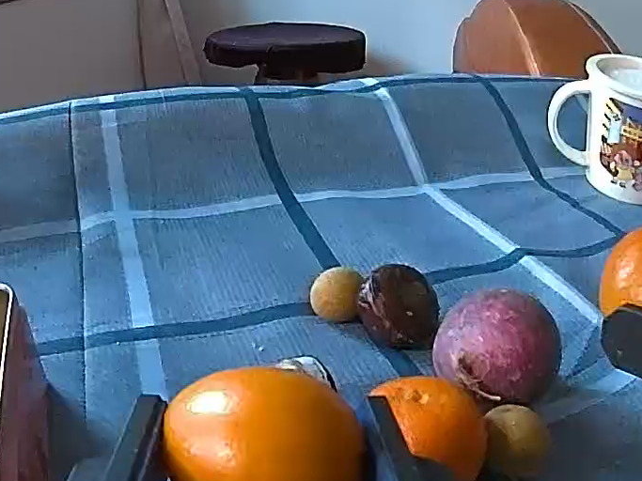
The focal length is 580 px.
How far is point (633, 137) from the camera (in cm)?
35.4
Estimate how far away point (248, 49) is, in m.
2.014
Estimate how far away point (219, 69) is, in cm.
256.6
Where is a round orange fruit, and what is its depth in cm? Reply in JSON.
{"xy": [266, 457], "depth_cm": 9.2}
